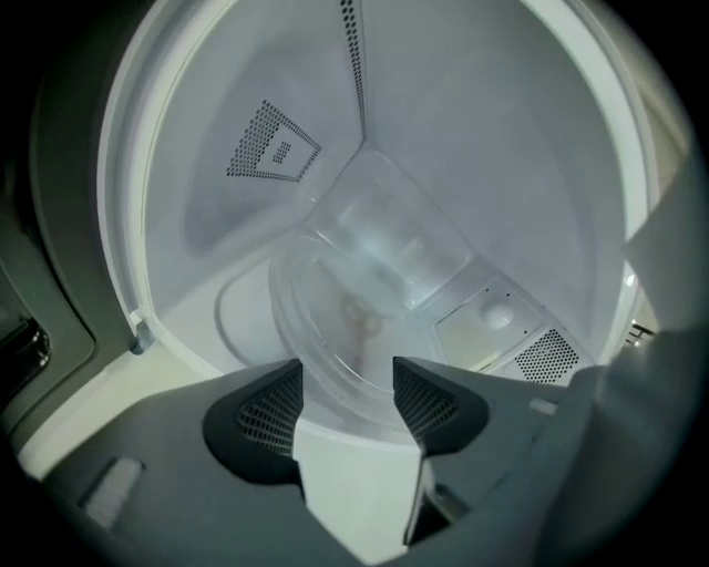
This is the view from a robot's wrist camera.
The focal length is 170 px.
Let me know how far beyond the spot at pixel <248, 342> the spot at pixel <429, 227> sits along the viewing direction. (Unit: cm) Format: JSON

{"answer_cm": 14.7}

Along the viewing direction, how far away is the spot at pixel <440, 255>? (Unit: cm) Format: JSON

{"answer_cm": 26.5}

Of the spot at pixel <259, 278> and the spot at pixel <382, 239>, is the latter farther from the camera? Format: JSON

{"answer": true}

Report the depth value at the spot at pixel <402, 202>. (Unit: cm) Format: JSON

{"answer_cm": 23.9}

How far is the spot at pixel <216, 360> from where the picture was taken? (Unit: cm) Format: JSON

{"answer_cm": 7.9}

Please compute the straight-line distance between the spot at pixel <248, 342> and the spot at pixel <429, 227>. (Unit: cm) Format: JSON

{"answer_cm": 27.6}

